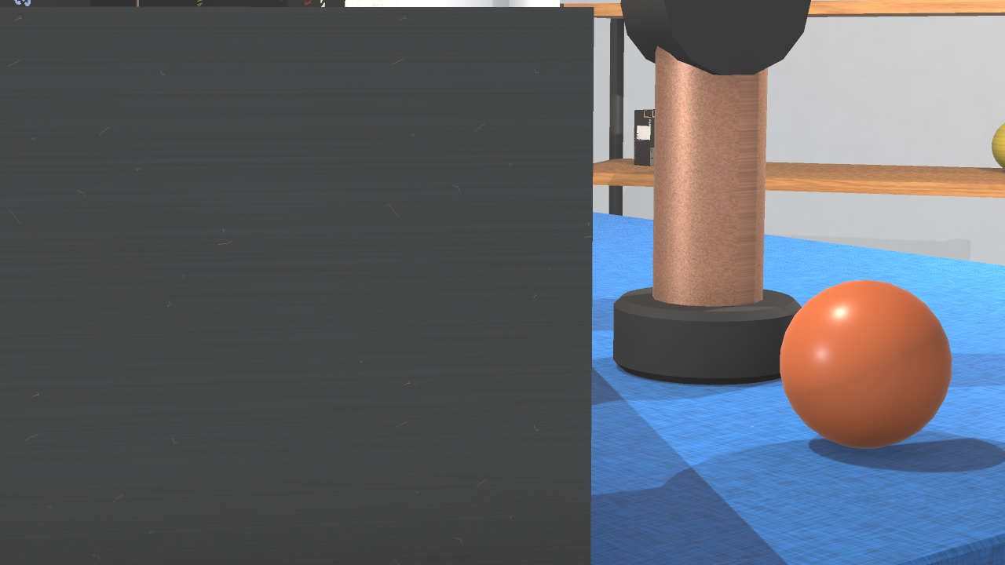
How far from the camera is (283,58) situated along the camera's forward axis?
1.461 ft

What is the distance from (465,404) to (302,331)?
0.170ft

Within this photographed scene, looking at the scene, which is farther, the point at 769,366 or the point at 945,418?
the point at 769,366

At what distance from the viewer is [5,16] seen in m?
0.43

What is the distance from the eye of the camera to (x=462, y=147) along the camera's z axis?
456 millimetres

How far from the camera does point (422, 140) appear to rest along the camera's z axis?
45.4 cm

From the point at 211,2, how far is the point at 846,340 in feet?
0.90

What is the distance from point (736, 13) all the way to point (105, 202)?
0.38 meters

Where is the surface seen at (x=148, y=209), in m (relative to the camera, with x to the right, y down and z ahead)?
(-0.098, -0.020, 0.446)

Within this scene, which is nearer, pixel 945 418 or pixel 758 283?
pixel 945 418

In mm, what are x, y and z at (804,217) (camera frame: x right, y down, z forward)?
(741, -159, 3946)

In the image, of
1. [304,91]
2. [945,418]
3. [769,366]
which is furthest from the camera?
[769,366]

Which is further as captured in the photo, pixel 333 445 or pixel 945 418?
pixel 945 418

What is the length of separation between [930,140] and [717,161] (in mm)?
3198

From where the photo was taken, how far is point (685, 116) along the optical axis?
759 mm

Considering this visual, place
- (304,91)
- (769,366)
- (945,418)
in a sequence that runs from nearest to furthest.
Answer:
(304,91), (945,418), (769,366)

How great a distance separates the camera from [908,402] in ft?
2.00

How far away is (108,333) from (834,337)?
0.29 meters

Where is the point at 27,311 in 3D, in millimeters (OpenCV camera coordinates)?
(-132, 8, 446)

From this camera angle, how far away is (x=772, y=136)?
394.7 centimetres

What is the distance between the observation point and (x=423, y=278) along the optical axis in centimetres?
46.0

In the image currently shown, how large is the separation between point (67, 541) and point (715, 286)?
39.0 centimetres

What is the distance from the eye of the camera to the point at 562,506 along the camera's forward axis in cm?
47.6
